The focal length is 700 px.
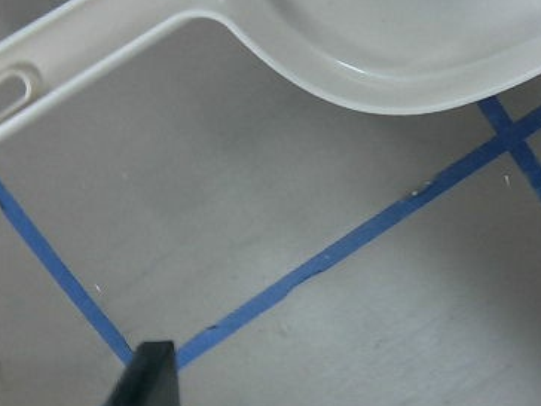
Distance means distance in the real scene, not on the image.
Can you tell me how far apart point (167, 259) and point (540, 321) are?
0.20m

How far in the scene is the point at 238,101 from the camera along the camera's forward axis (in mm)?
358

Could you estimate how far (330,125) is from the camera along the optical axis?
35.3 centimetres

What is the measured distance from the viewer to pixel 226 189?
0.37 meters

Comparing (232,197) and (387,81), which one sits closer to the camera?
(387,81)

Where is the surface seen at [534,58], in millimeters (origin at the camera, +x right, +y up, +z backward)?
(125, 68, -318)

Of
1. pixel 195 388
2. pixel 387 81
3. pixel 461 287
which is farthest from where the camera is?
pixel 195 388

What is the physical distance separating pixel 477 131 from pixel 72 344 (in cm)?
25.1

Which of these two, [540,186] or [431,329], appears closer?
[540,186]

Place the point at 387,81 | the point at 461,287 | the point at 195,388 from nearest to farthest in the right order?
the point at 387,81 < the point at 461,287 < the point at 195,388

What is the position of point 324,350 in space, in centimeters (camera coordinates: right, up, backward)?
(3.0, -8.0, -38.2)

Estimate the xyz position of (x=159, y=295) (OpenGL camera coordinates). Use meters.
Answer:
(-0.060, -0.050, -0.389)

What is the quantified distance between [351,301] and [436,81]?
0.12 meters

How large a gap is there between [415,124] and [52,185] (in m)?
0.20

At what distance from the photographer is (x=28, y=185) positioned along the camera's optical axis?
38.6cm

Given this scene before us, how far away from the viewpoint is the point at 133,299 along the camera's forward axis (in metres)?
0.39

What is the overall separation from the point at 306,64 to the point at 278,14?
0.101 feet

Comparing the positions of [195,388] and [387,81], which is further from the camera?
[195,388]

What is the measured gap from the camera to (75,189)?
38.2cm

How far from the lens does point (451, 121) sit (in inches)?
13.51

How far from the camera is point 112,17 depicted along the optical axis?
0.30 m

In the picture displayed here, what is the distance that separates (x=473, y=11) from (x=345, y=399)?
8.56 inches

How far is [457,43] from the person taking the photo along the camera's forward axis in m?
0.33
